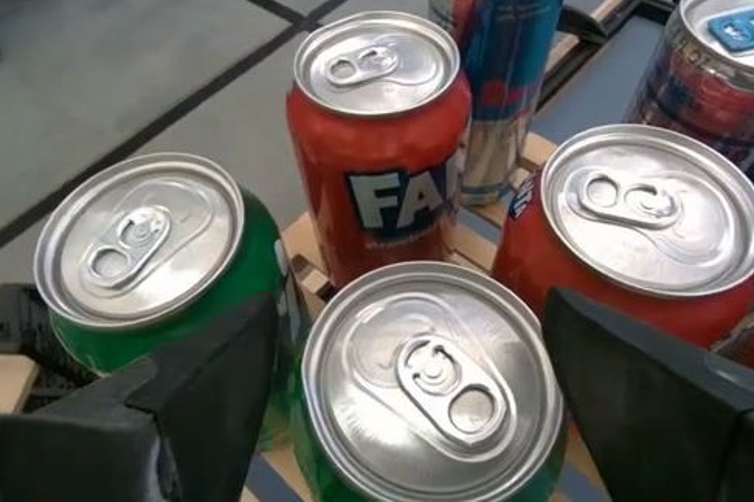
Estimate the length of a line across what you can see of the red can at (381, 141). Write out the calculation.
Physical size ~ 5.5 cm
Endpoints: (298, 163), (467, 119)
Size in pixels = sqrt((467 - 298)**2 + (163 - 119)**2) = 175 px
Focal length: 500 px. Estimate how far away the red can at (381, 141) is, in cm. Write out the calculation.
Distance = focal length * physical size / size in pixels = 500 * 5.5 / 175 = 15.7 cm
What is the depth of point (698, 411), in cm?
6.3
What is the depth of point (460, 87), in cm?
15.3
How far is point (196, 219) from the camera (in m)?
0.121
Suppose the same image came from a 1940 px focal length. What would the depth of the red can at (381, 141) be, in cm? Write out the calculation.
Distance = focal length * physical size / size in pixels = 1940 * 5.5 / 175 = 61.0 cm
